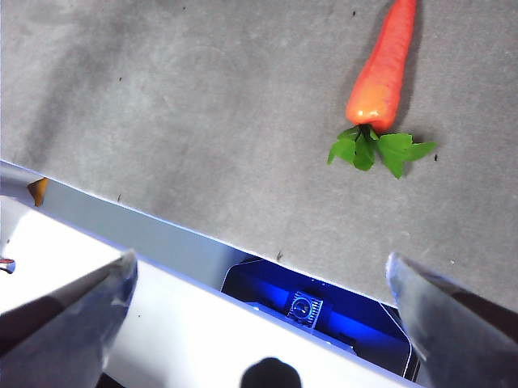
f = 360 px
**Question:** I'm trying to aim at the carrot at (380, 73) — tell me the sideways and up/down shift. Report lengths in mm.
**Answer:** 96 right, 55 up

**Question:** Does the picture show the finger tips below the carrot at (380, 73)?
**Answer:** yes

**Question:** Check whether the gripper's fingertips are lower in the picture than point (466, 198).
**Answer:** yes

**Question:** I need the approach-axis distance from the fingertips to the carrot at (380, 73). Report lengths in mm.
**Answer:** 205

